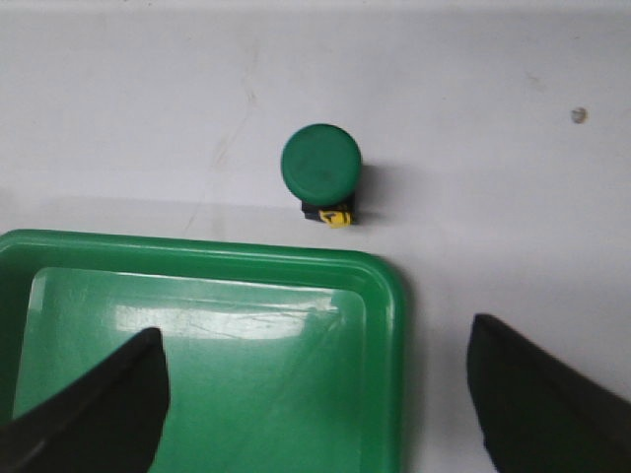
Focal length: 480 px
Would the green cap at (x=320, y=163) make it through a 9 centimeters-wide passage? yes
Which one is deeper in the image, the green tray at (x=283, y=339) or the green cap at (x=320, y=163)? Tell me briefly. Farther: the green tray
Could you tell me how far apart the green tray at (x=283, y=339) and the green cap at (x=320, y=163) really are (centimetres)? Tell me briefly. 11.8 centimeters or so.
